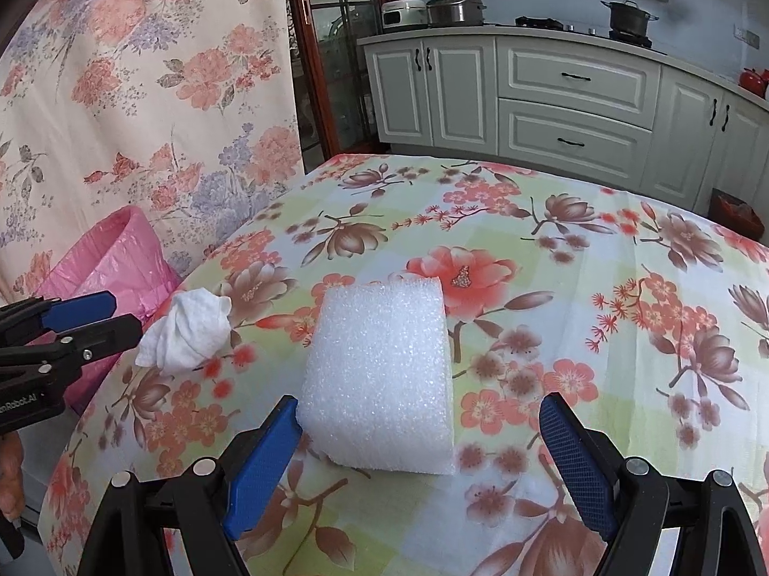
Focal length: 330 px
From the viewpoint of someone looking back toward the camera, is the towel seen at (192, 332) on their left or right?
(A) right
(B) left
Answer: (A)
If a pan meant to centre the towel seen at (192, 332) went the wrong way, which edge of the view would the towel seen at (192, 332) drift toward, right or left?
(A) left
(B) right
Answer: (A)
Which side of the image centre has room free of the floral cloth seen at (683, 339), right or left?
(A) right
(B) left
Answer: (B)
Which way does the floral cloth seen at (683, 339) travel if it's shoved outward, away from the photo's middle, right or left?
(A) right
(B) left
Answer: (A)
